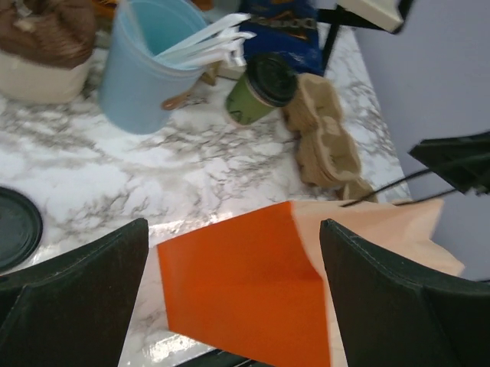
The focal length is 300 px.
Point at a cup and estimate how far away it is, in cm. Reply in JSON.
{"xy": [266, 87], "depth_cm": 43.1}
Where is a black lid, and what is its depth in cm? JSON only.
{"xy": [21, 221], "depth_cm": 32.2}
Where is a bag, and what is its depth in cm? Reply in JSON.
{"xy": [283, 24], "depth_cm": 57.2}
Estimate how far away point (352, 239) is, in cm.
11.0
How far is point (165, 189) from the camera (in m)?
0.428
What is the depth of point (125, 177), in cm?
40.3
